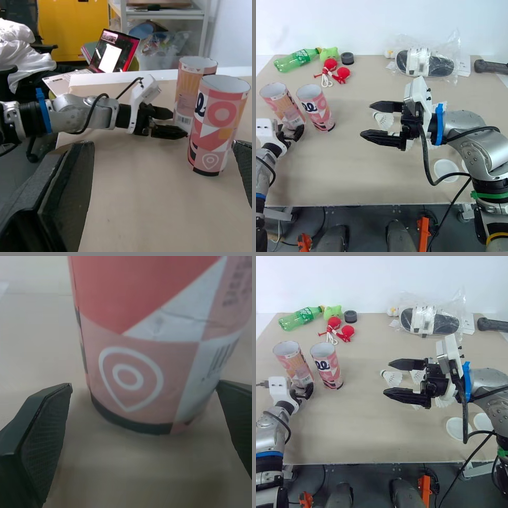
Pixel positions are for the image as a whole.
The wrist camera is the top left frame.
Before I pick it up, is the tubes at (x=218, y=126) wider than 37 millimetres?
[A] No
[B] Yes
[B]
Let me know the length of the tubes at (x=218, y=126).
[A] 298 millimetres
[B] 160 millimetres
[B]
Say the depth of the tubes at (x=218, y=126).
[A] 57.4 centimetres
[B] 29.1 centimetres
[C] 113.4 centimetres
[B]
